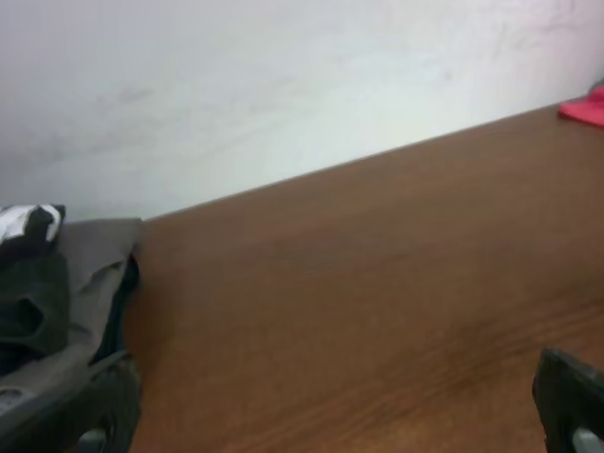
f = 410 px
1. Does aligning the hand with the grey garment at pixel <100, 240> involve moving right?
No
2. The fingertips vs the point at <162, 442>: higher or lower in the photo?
Higher
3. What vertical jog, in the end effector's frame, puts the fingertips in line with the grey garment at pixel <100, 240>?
Down by 0.118 m
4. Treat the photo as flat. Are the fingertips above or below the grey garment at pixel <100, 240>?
Below
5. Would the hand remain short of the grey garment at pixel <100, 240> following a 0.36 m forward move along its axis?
No
